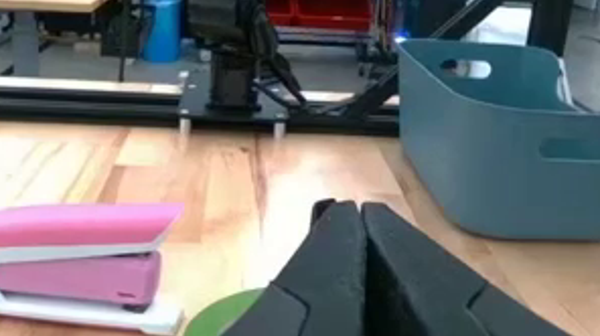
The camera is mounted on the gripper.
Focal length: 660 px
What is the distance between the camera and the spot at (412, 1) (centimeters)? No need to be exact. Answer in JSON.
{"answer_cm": 370}

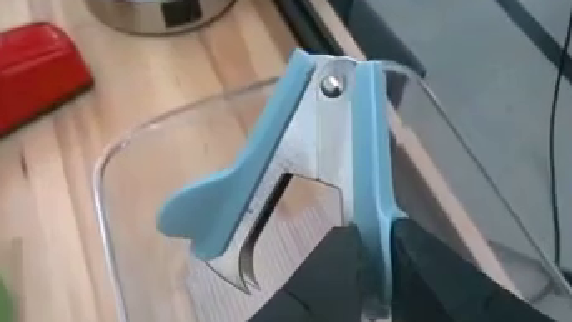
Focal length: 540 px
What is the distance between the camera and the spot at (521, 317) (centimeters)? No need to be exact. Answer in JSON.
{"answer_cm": 6}

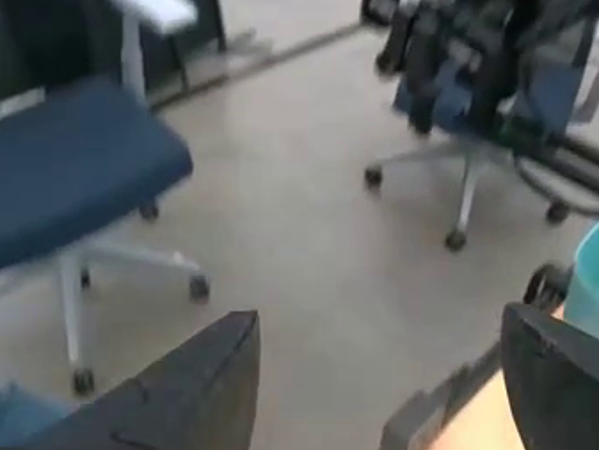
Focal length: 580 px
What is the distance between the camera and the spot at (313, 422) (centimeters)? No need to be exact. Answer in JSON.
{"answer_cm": 139}

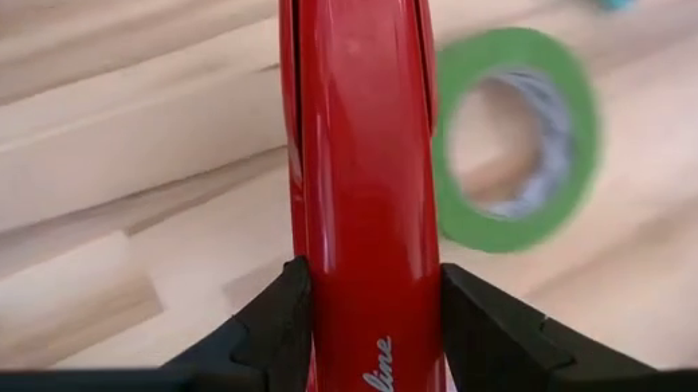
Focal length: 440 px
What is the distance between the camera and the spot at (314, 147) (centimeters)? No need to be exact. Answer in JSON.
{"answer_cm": 10}

